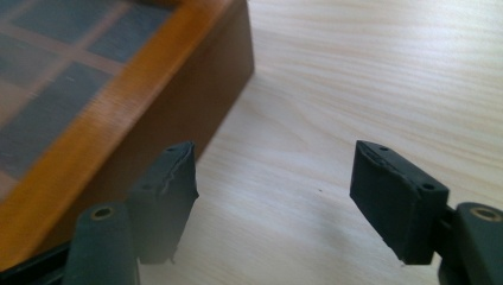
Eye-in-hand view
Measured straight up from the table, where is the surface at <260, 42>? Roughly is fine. 0 in.
